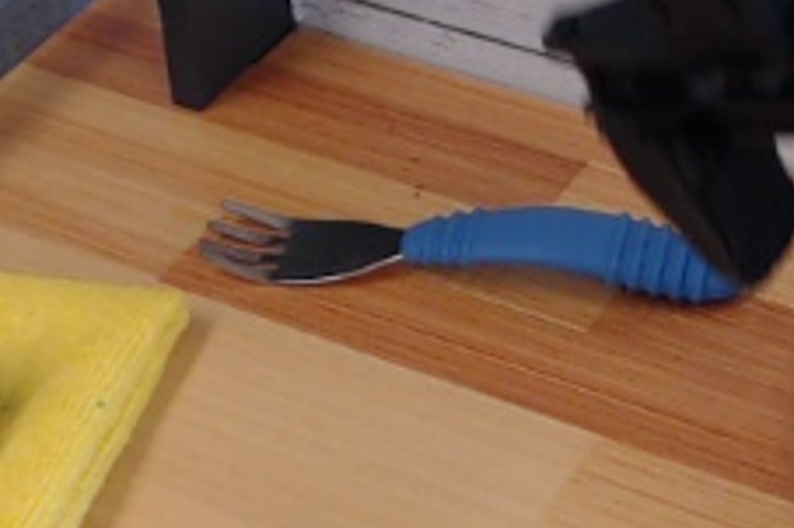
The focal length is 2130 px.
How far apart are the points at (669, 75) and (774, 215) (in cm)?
4.3
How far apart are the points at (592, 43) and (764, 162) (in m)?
0.05
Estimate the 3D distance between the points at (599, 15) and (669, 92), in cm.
2.1
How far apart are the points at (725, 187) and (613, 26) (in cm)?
4.3
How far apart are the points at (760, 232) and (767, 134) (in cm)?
3.7
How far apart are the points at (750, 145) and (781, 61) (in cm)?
5.9
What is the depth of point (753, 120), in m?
0.42
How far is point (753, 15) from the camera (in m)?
0.38
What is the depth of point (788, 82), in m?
0.41
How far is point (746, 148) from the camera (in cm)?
44.7
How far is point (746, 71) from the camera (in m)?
0.39
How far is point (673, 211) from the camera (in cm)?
44.2
